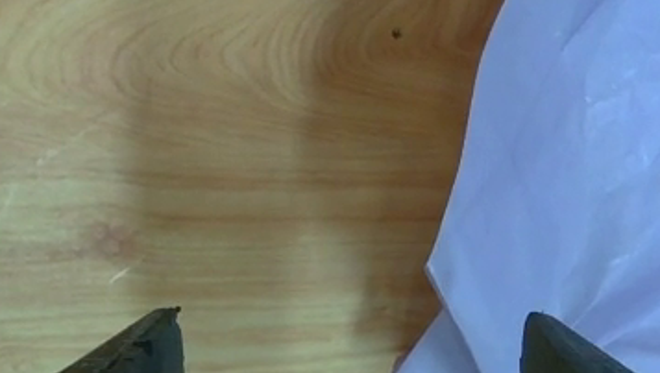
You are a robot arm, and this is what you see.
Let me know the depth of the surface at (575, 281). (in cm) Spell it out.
eighteen centimetres
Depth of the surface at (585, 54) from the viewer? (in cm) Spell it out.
eighteen centimetres
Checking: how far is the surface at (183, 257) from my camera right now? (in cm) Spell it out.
twenty-three centimetres
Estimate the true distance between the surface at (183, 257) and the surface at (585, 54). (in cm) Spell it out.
twelve centimetres
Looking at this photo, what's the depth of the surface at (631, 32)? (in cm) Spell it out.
eighteen centimetres
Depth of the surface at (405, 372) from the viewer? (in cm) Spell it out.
twenty-two centimetres
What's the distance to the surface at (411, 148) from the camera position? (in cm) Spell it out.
twenty-four centimetres
